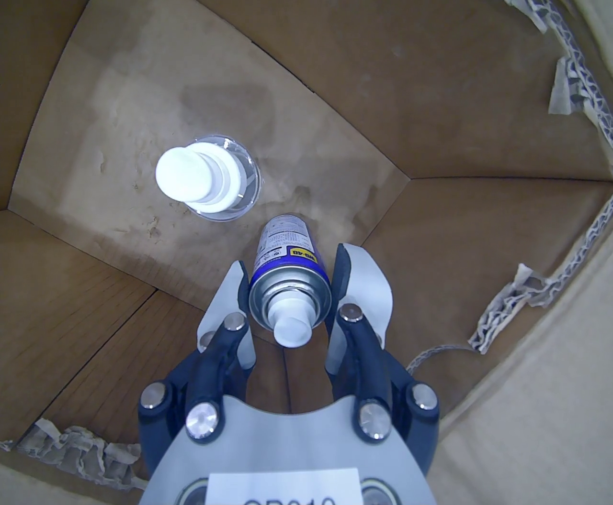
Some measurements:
From the camera, how far is the spray can located at column 282, row 243 (centimetres)?
around 12.6 cm
From the camera, how far is the surface at column 359, row 352 (centimetres)?
around 7.3 cm
From the camera, how far is the surface at column 53, row 170 (centimetres)?
around 18.0 cm
From the camera, how far is the surface at column 125, row 333 (centimetres)?
around 16.4 cm
From the camera, how far is the surface at column 343, row 181 (centimetres)?
around 21.7 cm
